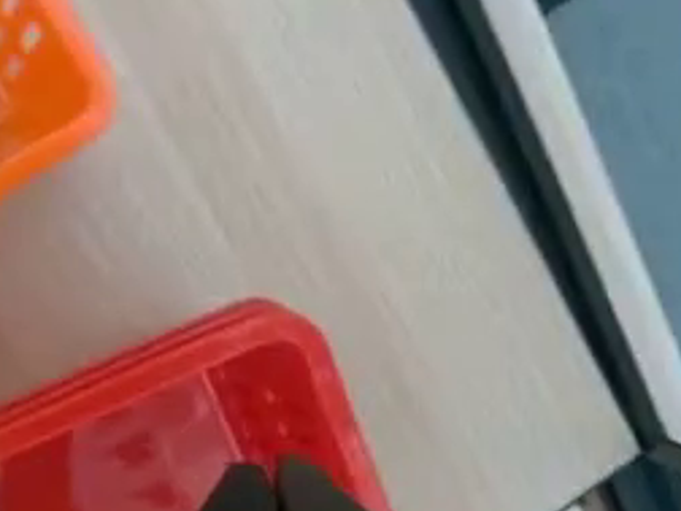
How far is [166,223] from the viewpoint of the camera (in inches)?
8.25

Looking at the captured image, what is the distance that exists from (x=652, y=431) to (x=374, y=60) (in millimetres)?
140

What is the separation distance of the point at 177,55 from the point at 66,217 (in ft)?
0.152

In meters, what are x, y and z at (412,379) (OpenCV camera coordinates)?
(0.018, 0.033, 0.238)

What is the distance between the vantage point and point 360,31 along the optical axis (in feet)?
0.733

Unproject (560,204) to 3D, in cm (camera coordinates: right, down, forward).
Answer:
(6.0, -1.3, 26.7)

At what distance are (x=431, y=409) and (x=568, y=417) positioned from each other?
40 millimetres

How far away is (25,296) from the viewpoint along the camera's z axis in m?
0.199

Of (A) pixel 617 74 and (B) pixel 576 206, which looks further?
(A) pixel 617 74

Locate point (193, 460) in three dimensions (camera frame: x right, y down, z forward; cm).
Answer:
(-3.5, 4.8, 20.2)

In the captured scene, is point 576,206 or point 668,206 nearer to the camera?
point 576,206

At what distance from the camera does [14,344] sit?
7.80 inches

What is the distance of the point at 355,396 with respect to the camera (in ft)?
0.756

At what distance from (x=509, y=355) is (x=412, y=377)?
0.090ft

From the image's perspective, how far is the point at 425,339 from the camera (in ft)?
0.783

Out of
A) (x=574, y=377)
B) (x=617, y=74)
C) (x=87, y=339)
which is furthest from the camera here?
(x=617, y=74)

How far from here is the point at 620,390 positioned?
0.891 feet

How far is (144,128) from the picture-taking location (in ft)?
0.681

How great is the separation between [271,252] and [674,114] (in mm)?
1211

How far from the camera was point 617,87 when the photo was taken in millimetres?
1289

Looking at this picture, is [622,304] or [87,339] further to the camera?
[622,304]

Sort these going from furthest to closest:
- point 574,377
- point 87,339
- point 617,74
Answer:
1. point 617,74
2. point 574,377
3. point 87,339

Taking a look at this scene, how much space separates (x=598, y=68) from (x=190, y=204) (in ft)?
3.768
